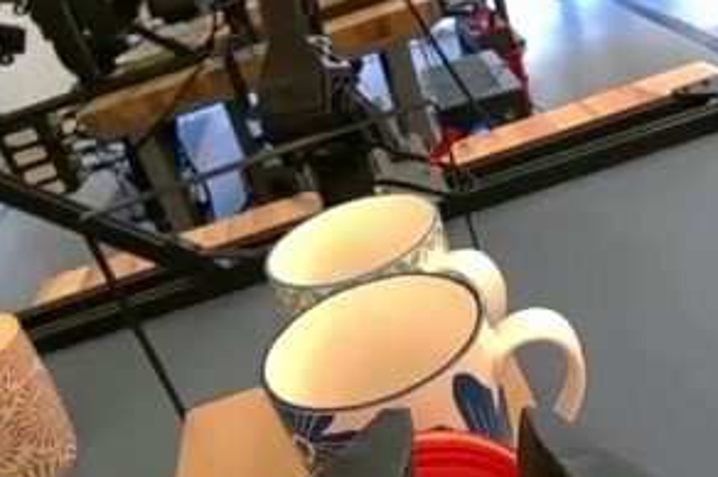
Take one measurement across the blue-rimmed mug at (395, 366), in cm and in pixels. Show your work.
Real span ≈ 11.6 cm
Opposite edges: (263, 383), (578, 344)
Span in pixels = √((578 - 263)² + (383 - 344)²) = 317 px
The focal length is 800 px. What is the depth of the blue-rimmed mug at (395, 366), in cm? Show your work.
Depth = focal length · real span / span in pixels = 800 · 11.6 / 317 = 29.3 cm
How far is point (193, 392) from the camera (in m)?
0.595
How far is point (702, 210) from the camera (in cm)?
60.6
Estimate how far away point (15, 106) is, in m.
1.918
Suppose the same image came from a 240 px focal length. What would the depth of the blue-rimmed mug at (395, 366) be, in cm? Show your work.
Depth = focal length · real span / span in pixels = 240 · 11.6 / 317 = 8.8 cm
